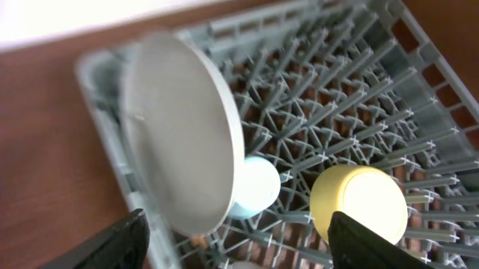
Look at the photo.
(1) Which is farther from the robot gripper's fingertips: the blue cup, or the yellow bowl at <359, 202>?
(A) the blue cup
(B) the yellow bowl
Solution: (B) the yellow bowl
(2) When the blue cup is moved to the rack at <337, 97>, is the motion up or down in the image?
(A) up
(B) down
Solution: (A) up
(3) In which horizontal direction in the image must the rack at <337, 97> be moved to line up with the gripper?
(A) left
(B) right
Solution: (A) left
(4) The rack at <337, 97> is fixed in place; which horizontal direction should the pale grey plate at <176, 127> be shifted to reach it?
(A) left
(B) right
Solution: (B) right
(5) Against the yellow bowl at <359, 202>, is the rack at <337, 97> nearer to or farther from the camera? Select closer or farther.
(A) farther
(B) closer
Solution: (A) farther
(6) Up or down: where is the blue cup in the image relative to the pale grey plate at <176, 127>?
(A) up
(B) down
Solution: (B) down
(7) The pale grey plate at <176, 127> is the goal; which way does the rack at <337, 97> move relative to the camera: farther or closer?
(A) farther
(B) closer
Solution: (B) closer
